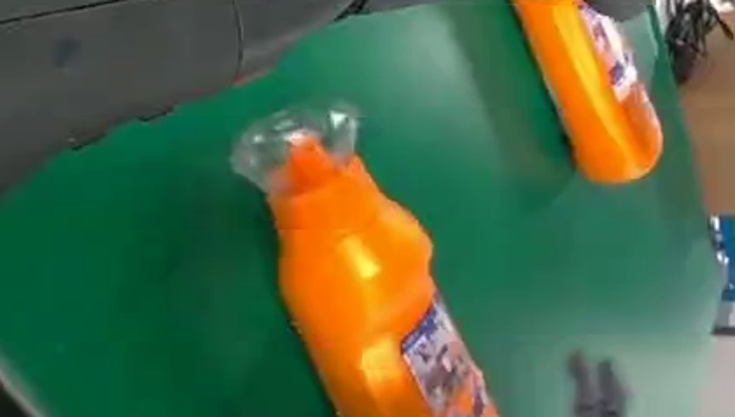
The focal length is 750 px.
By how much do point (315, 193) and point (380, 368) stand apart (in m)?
0.088

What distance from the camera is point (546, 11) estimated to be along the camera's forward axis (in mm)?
534

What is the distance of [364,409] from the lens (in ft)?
1.196

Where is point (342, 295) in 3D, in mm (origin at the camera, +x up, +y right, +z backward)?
(-39, -10, -349)

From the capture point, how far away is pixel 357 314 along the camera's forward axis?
350 millimetres

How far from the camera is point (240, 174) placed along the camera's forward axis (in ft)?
1.169

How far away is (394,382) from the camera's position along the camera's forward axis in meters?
0.359

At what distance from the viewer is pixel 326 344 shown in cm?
36.0

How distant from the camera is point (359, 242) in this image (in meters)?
0.348

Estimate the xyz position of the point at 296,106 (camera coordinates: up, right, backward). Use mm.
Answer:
(53, -35, -392)

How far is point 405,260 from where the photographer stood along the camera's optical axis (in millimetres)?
359

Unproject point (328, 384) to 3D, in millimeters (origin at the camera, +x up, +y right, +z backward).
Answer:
(-86, -18, -375)

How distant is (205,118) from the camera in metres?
0.351
